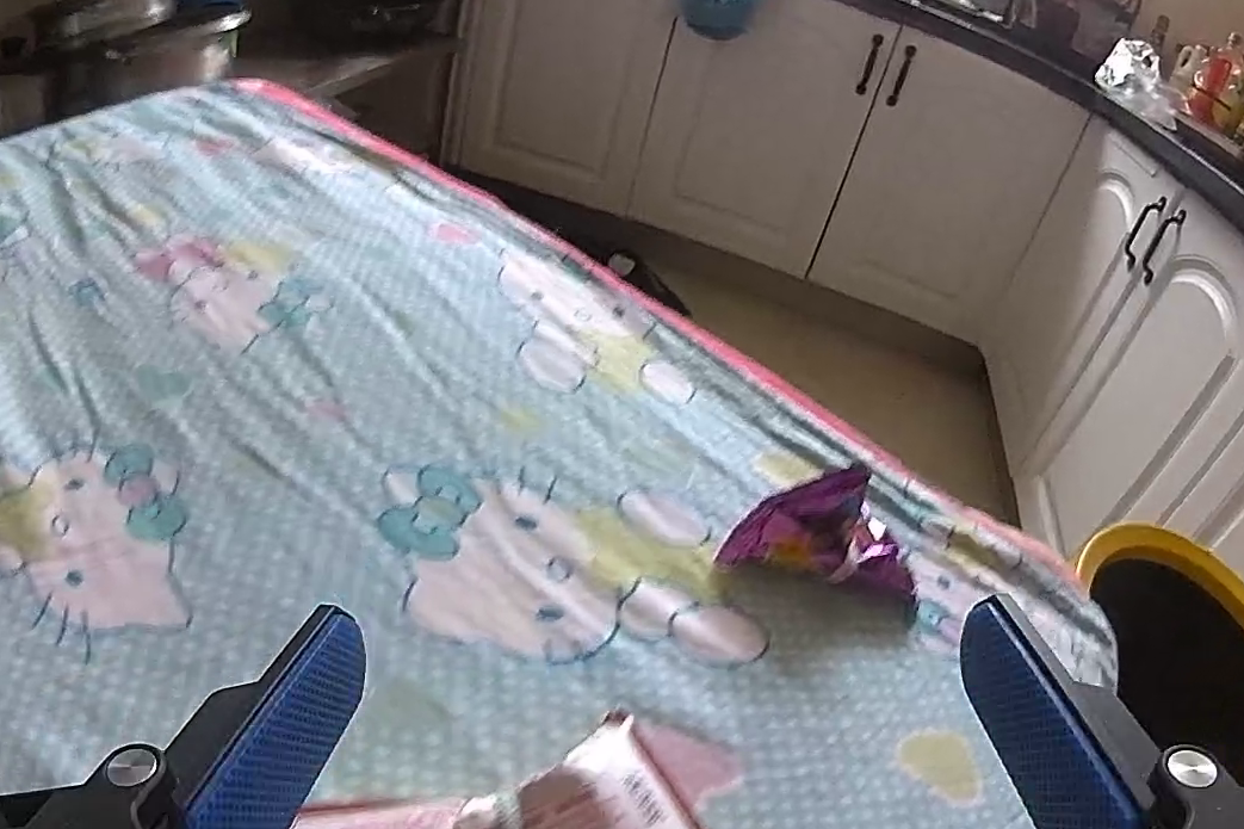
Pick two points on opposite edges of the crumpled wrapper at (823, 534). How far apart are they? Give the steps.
Actual size: about 4.3 cm
Edges: (815, 578), (836, 469)
Apparent size = sqrt((836 - 815)^2 + (578 - 469)^2) = 111 px
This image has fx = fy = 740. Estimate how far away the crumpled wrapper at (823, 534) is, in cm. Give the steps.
Distance from the camera = focal length * actual size / apparent size = 740 * 4.3 / 111 = 28.7 cm
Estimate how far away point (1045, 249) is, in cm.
126.9
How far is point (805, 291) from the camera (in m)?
1.553
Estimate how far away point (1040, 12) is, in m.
1.410
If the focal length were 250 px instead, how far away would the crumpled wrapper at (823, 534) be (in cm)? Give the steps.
Distance from the camera = focal length * actual size / apparent size = 250 * 4.3 / 111 = 9.7 cm
